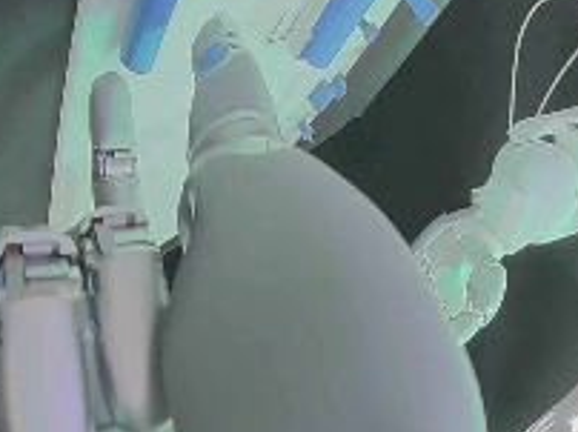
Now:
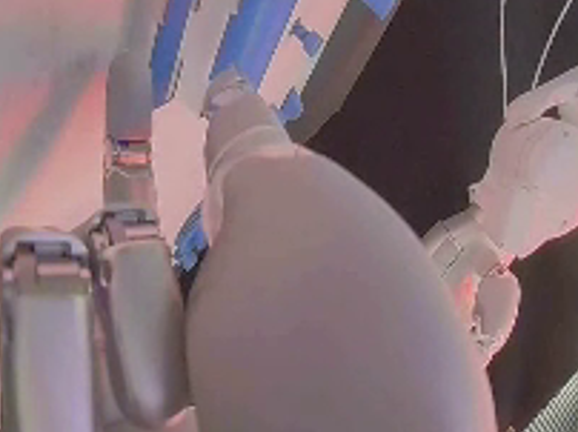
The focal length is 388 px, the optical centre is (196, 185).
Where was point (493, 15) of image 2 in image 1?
[509, 55]
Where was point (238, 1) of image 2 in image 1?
out of view
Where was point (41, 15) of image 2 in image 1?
out of view
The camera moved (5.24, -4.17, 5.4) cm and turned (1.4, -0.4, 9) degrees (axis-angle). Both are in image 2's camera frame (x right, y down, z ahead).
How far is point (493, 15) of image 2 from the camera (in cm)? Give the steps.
Same point in image 1: (509, 55)
Lens distortion: too large to triangulate
Depth by eye ≈ 55.4 cm
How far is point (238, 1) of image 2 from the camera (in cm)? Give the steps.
Same point in image 1: out of view, so can't triangulate
Depth by eye ≈ 14.0 cm
